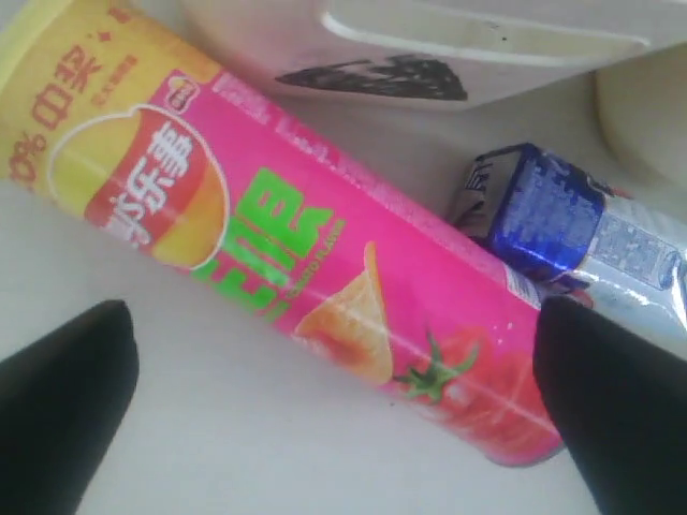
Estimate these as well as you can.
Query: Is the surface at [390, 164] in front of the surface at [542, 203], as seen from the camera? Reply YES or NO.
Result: NO
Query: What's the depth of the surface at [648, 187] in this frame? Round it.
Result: I'd say 27 centimeters.
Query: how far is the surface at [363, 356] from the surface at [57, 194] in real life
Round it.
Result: I get 10 centimeters.
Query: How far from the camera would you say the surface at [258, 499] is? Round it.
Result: Depth: 23 centimeters.
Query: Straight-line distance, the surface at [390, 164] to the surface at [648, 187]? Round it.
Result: The distance is about 14 centimeters.
